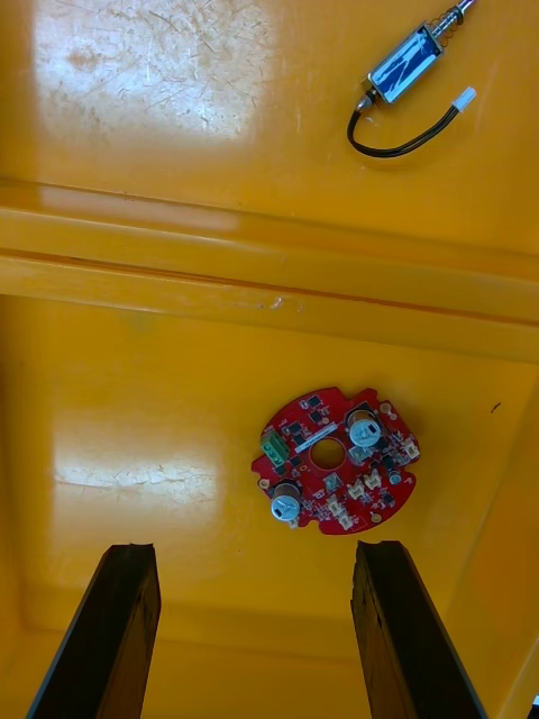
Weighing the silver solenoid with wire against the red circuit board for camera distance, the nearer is the silver solenoid with wire.
